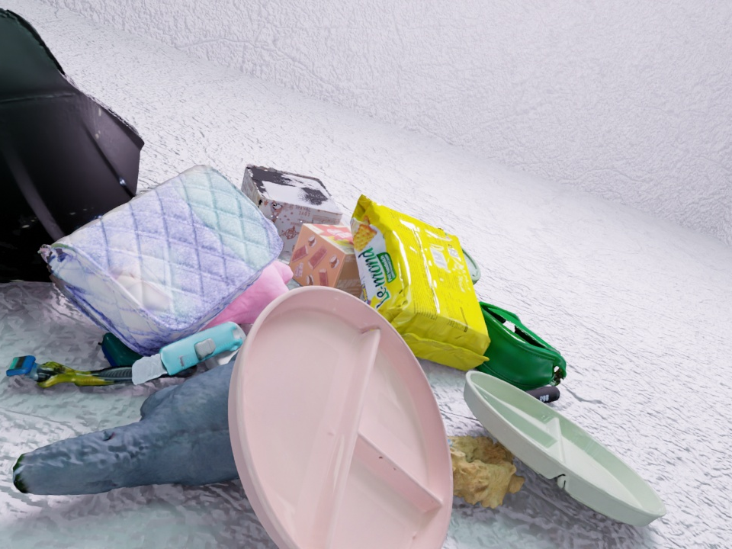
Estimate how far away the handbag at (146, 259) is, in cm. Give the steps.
Opposite edges: (81, 312), (262, 213)
Real size across the line of sight: about 19.3 cm
Size in the image = sqrt((262 - 81)^2 + (312 - 213)^2) = 206 px
Focal length: about 700 px
Distance from the camera = focal length * real size / size in the image = 700 * 19.3 / 206 = 65.6 cm
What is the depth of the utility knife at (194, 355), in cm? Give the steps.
Opposite edges: (131, 375), (244, 332)
Real size across the line of sight: about 10.5 cm
Size in the image = sqrt((244 - 131)^2 + (375 - 332)^2) = 121 px
Distance from the camera = focal length * real size / size in the image = 700 * 10.5 / 121 = 60.7 cm
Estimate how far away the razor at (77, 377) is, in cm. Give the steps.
Opposite edges: (8, 368), (133, 382)
Real size across the line of sight: about 10.4 cm
Size in the image = sqrt((133 - 8)^2 + (382 - 368)^2) = 126 px
Distance from the camera = focal length * real size / size in the image = 700 * 10.4 / 126 = 57.8 cm
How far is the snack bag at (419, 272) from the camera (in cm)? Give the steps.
Opposite edges: (361, 196), (481, 363)
Real size across the line of sight: about 26.3 cm
Size in the image = sqrt((481 - 361)^2 + (363 - 196)^2) = 206 px
Distance from the camera = focal length * real size / size in the image = 700 * 26.3 / 206 = 89.4 cm
